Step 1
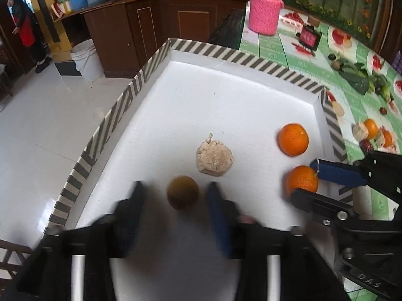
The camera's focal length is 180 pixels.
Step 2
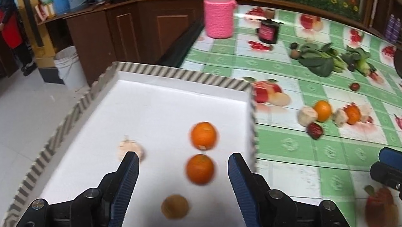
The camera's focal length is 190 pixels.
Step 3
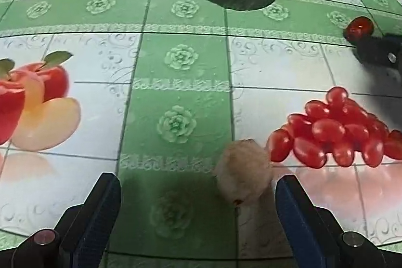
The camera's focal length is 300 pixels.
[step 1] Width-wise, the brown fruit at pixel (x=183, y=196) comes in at 2.2 cm.
